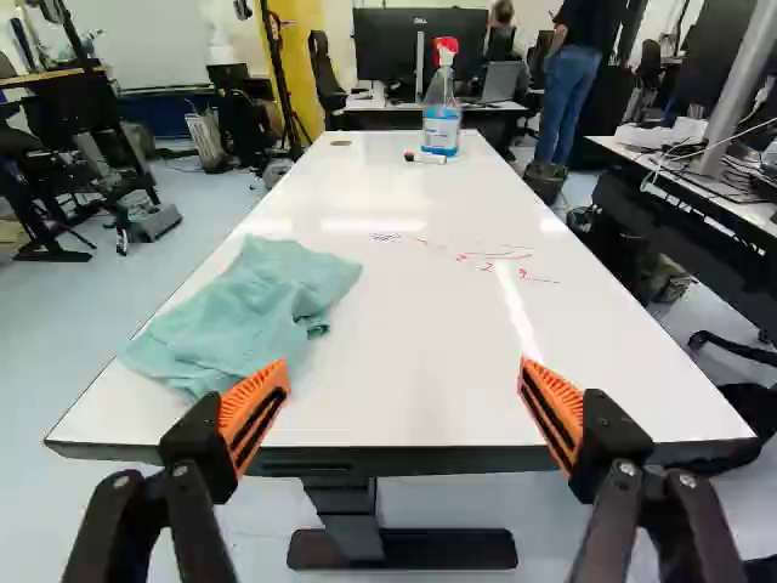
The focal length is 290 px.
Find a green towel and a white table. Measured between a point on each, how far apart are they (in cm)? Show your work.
Green towel: at (257, 310), depth ≈ 30.5 cm
White table: at (401, 316), depth ≈ 33.5 cm
Offset across the image ≈ 15.2 cm
Depth offset = 33.5 − 30.5 = 3.0 cm
Straight-line distance = √(offset across the image² + depth offset²) = √(15.2² + 3.0²) = 15.5 cm
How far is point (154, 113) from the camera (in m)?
3.994
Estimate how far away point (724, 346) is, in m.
1.201
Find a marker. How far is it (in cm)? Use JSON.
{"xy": [425, 159], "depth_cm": 81.5}
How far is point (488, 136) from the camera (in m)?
2.107
